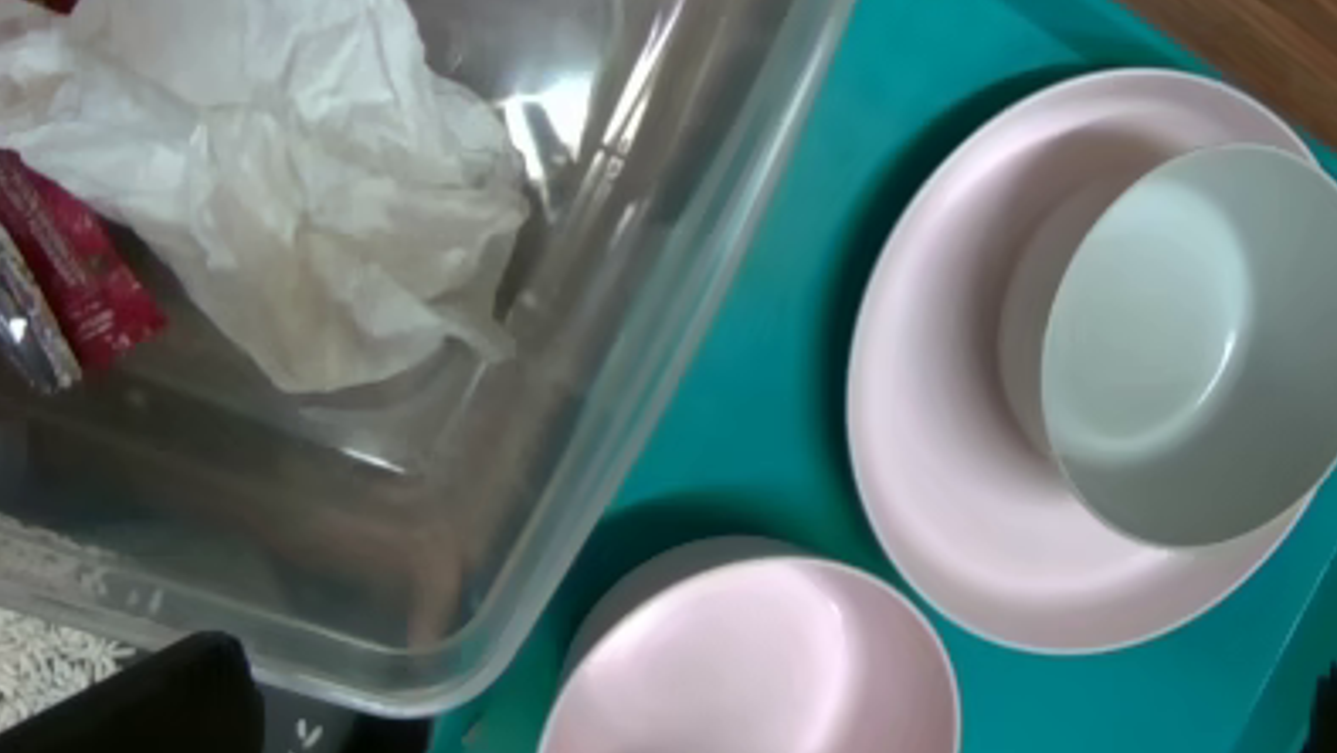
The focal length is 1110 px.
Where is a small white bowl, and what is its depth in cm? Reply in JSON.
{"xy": [755, 727], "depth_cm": 33.9}
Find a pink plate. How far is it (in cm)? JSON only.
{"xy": [1002, 551], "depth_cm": 35.9}
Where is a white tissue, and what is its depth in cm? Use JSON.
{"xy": [232, 103], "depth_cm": 24.1}
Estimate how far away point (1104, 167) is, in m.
0.338
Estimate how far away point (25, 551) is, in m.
0.188
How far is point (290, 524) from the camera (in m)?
0.287
